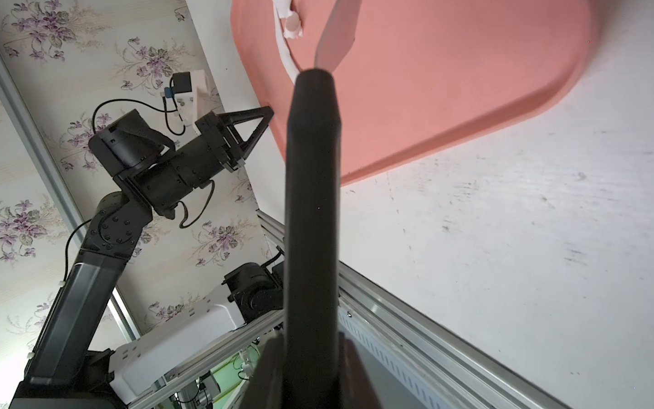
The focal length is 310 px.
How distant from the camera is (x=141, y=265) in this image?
73.4 centimetres

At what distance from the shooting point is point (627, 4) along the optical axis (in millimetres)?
118

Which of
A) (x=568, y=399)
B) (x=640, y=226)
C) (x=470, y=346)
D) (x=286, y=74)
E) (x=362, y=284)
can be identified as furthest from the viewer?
(x=362, y=284)

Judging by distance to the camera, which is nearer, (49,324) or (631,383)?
(631,383)

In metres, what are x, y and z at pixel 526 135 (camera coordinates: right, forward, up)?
(0.104, 0.168, 0.034)

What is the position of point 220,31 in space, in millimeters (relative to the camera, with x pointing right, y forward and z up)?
(-194, 520, 292)

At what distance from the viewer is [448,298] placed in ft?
0.920

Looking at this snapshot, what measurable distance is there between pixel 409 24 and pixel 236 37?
338 mm

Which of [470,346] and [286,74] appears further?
[286,74]

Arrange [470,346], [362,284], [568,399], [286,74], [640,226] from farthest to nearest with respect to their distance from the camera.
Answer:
[362,284]
[286,74]
[470,346]
[568,399]
[640,226]

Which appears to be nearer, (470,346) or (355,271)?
(470,346)

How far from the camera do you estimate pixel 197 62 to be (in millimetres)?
726

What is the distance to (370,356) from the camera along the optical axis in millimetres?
490

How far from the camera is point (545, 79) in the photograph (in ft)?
0.488

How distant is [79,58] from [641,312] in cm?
88.8

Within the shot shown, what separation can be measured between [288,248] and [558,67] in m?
0.150

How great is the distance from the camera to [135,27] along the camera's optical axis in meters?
0.647

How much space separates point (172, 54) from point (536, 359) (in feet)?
2.695

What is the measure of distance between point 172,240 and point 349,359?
0.787 meters

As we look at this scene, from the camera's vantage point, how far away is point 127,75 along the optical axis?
25.86 inches

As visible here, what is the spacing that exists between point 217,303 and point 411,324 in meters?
0.307

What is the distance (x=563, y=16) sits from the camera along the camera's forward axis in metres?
0.133

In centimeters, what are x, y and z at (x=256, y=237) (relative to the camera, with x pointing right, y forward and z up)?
(-20.5, 87.6, -8.6)
